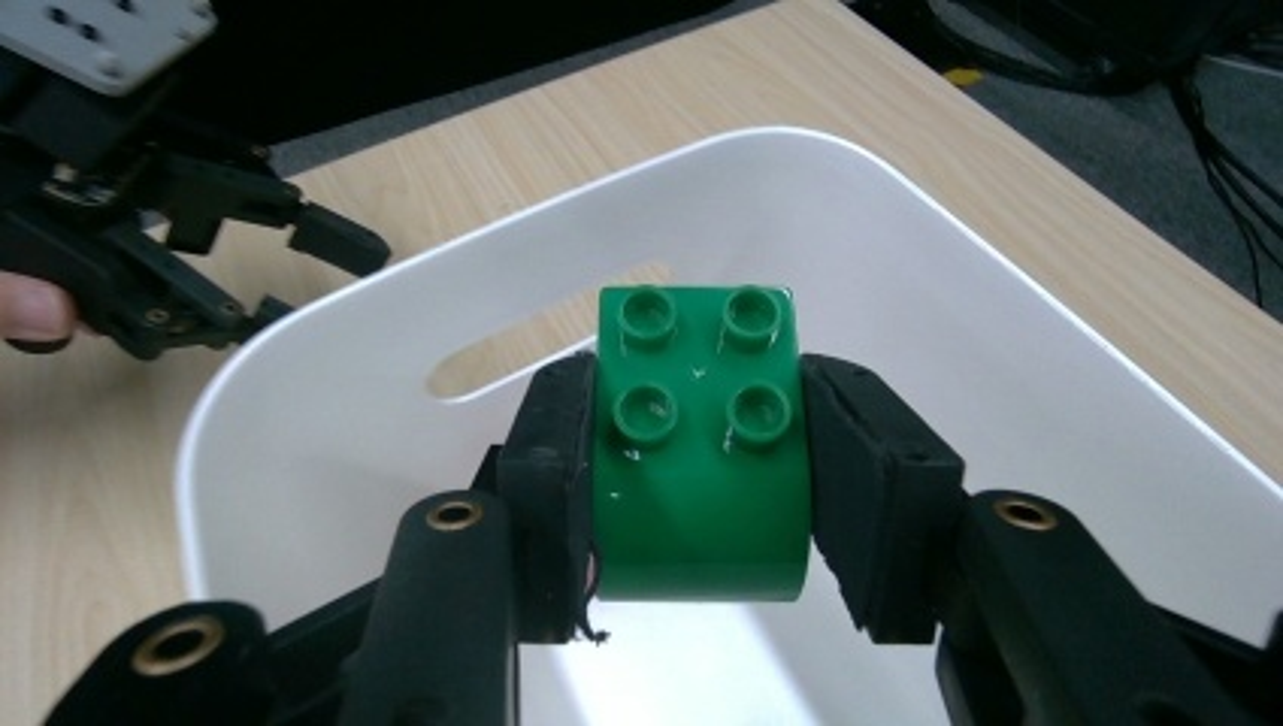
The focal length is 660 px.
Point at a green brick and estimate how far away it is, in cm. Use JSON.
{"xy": [700, 470], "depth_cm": 9.4}
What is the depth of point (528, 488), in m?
0.07
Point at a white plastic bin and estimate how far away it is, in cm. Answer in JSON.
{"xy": [322, 443], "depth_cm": 17.3}
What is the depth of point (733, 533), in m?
0.09
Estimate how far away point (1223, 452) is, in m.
0.13
